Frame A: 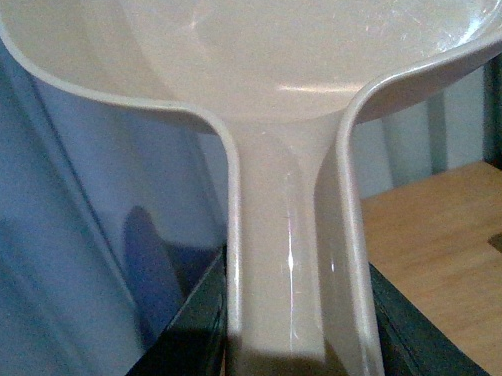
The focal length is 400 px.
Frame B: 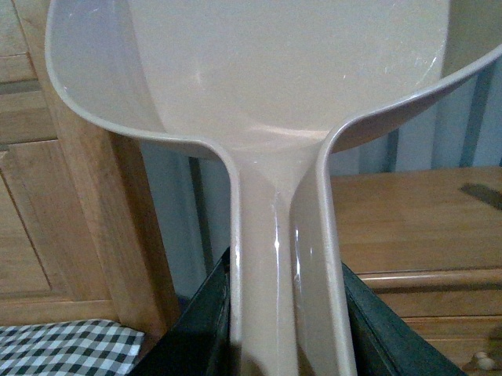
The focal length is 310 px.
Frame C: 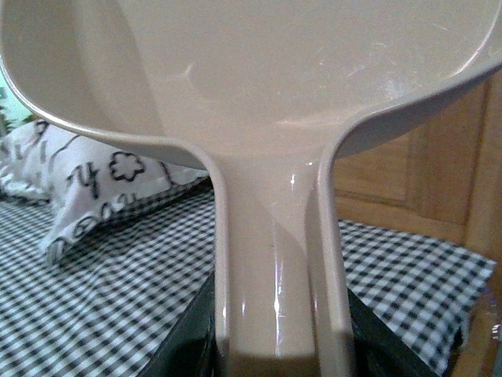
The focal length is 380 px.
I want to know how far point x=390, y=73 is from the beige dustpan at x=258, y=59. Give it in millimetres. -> 60 millimetres.
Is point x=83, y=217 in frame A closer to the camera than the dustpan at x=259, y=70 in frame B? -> No.
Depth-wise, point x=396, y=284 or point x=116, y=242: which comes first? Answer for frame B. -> Point x=116, y=242.
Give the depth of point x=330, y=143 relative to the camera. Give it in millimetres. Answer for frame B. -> 80 millimetres.
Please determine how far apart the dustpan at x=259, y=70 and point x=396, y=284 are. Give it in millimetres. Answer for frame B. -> 394 millimetres.
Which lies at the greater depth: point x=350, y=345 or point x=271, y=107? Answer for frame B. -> Point x=271, y=107.
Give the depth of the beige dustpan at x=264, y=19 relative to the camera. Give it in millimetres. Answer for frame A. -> 176 millimetres.
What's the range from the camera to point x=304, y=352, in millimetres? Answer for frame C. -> 78 millimetres.
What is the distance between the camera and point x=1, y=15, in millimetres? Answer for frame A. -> 138 millimetres.
